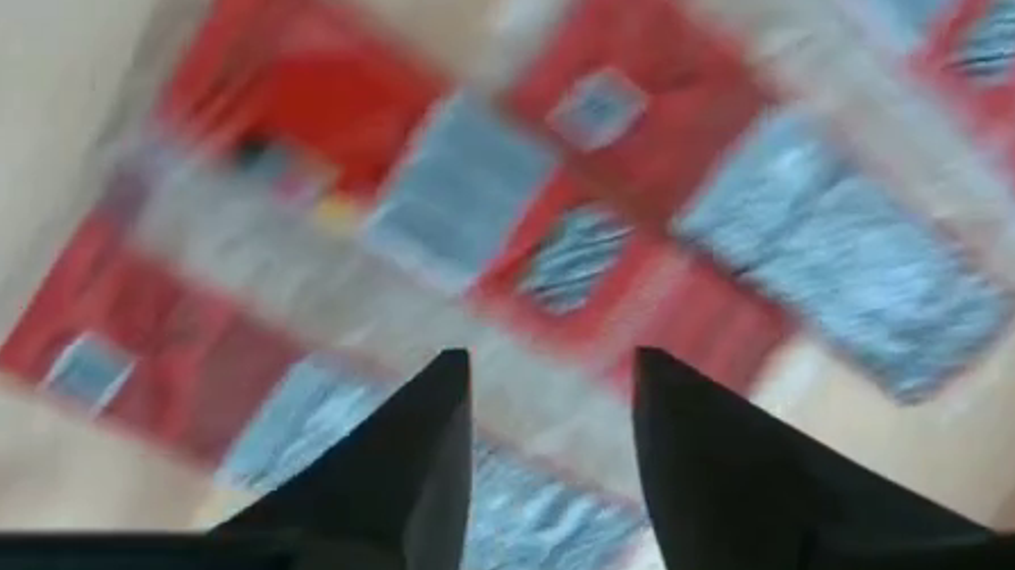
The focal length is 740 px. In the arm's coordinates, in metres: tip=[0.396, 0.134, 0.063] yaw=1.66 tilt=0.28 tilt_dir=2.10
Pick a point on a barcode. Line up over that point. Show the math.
Barcode: pixel (94, 366)
Going straight down, the gripper lands at: (472, 265)
Error right in the picture ≈ -0.081 m
Error up in the picture ≈ -0.017 m
Picture right, in the arm's axes = (cos(yaw), sin(yaw)) = (cos(1.66), sin(1.66)) = (-0.089, 0.996)
Picture up, in the arm's axes = (-sin(yaw), cos(yaw)) = (-0.996, -0.089)
Move = error right × picture right + error up × picture up = -0.081 × (-0.089, 0.996) + (-0.017) × (-0.996, -0.089) = (0.024, -0.079) m
Target = tip + move = (0.396, 0.134) + (0.024, -0.079) = (0.420, 0.055) m
Length of the move = √(0.024² + (-0.079)²) = 0.083 m
Already lined up (within 0.02 m)? 0.083 ≥ 0.02, so no
